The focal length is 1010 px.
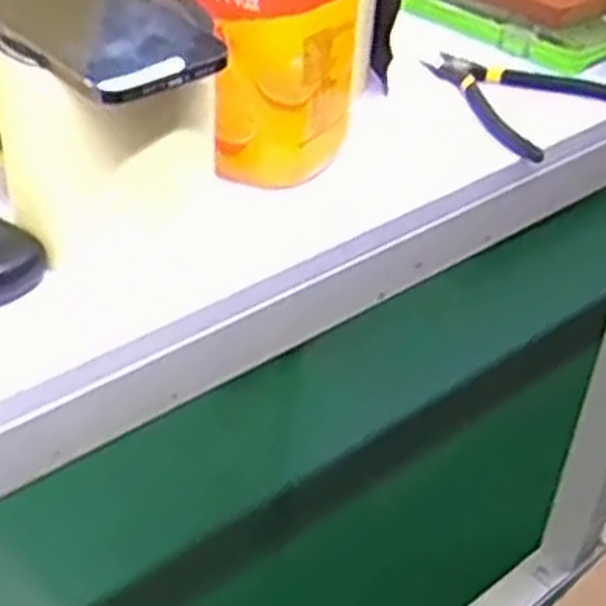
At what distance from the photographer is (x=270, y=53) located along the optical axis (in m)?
0.515

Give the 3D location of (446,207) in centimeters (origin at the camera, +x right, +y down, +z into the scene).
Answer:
(8.4, -5.6, 59.4)

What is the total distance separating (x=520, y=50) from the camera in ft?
2.410

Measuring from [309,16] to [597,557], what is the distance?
2.194ft

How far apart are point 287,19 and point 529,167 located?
0.198 m

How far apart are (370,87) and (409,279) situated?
6.37 inches

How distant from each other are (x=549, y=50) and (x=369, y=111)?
0.134 metres

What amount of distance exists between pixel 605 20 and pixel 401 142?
0.184 meters

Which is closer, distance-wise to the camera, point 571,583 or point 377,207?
point 377,207

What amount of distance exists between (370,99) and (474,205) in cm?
14.8

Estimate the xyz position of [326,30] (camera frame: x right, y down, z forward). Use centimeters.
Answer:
(1.2, -14.4, 53.4)

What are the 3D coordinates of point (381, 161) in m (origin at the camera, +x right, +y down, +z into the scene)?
(0.057, -0.102, 0.729)

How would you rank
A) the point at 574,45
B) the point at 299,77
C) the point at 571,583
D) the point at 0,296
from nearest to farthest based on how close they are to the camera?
the point at 0,296, the point at 299,77, the point at 574,45, the point at 571,583

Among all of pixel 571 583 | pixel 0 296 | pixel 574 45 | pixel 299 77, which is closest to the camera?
pixel 0 296

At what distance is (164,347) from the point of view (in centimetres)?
48.4

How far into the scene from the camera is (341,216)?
0.756 meters

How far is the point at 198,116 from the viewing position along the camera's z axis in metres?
0.480

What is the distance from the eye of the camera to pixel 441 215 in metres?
0.594

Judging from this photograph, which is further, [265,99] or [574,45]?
[574,45]

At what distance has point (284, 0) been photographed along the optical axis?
1.679 feet

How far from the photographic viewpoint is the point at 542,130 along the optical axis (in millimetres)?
731

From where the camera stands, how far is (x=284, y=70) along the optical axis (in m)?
0.524
